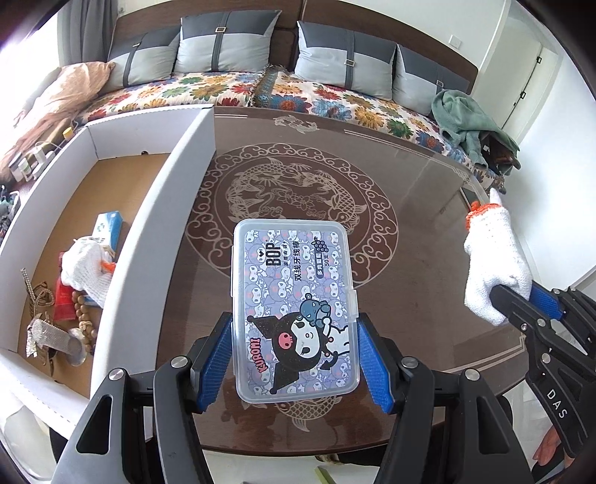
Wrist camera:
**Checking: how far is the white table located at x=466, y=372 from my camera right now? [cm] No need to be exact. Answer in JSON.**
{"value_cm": null}

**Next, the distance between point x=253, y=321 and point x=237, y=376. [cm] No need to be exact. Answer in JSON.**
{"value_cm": 3}

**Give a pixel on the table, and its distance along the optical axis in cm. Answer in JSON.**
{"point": [410, 224], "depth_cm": 39}

